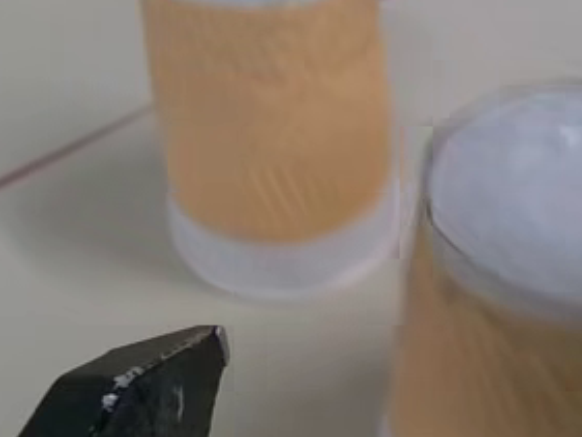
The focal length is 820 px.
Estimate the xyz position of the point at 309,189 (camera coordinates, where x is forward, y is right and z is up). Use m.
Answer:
(0.204, 0.005, 0.007)

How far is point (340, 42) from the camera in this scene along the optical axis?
0.19 m

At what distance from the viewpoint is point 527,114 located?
13.7 cm

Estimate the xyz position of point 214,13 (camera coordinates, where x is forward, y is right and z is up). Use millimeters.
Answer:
(180, -15, 42)

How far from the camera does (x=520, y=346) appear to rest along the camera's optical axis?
118 mm

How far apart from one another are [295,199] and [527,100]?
7.7cm

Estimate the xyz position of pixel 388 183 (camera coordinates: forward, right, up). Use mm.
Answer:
(224, 27, 10)

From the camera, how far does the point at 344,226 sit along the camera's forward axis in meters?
0.21

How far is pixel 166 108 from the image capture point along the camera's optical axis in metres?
0.20

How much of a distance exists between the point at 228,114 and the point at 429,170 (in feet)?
0.24

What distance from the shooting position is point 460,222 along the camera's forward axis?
123 millimetres

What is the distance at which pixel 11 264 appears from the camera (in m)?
0.24

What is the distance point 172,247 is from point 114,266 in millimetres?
16

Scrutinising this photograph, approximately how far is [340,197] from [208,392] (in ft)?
0.38

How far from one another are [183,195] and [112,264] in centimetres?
3.4

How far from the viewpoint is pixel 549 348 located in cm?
11.6

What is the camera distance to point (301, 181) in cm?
20.2
